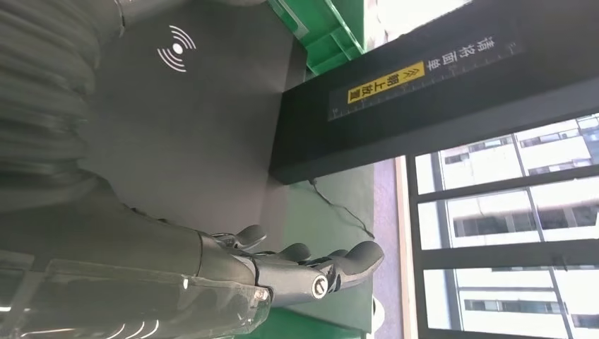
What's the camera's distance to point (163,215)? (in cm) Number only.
27.9
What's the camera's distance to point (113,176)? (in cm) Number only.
25.1
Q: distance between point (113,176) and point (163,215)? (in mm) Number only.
54
